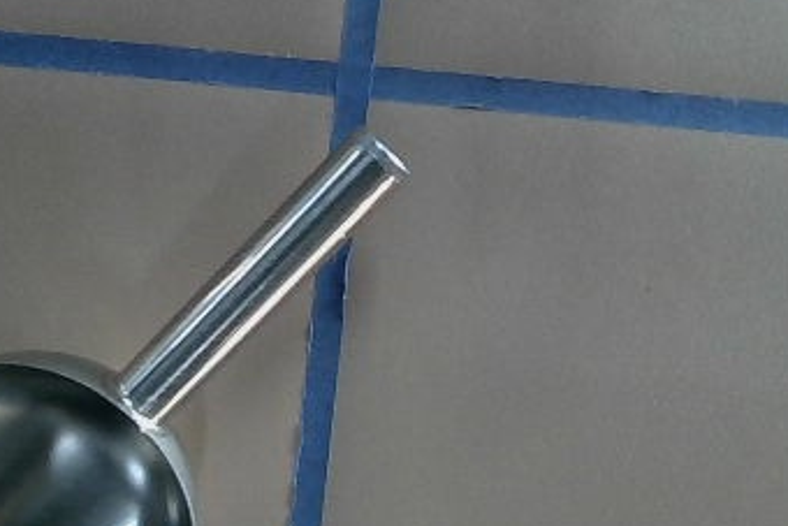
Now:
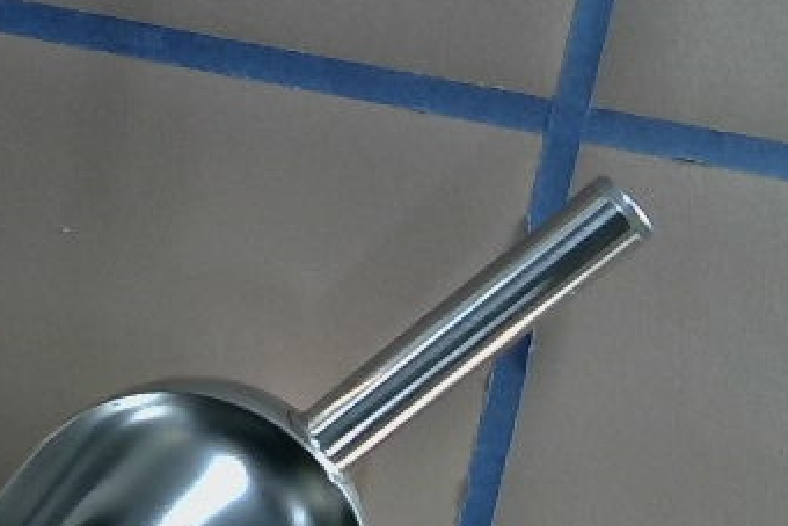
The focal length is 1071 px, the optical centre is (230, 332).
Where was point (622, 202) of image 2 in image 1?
[375, 149]
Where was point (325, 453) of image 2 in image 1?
[138, 409]
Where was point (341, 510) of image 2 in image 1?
[163, 462]
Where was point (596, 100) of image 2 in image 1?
[378, 59]
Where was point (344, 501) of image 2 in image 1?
[160, 452]
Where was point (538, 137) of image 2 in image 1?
[328, 99]
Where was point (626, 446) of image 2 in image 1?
[444, 380]
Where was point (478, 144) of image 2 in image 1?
[273, 111]
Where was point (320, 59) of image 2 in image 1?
[117, 44]
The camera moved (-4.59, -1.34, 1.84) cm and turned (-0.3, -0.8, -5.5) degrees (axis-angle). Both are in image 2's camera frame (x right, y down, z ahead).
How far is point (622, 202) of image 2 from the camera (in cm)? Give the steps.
Match in image 1: (375, 149)
Lens distortion: small
With the camera's turn undone = (375, 149) rotated by (0.3, 0.8, 5.5) degrees = (408, 158)
Disparity in x = 408 - 622 = -214 px
Pixels from centre = 408 - 230 = 178 px
Depth = (focal length × move right - pixels from centre × move ahead) / disparity = (1071 × (-4.59) - 178 × 1.84) / (-214) = (-4915.89 - 327.52) / (-214) = -5243.41 / (-214) = 24.5 cm
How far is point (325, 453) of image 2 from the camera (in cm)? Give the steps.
Match in image 1: (138, 409)
Lens distortion: small
With the camera's turn undone = (138, 409) rotated by (0.3, 0.8, 5.5) degrees = (146, 395)
Disparity in x = 146 - 325 = -179 px
Pixels from centre = 146 - 230 = -84 px
Depth = (focal length × move right - pixels from centre × move ahead) / disparity = (1071 × (-4.59) - (-84) × 1.84) / (-179) = (-4915.89 - (-154.56)) / (-179) = -4761.33 / (-179) = 26.6 cm
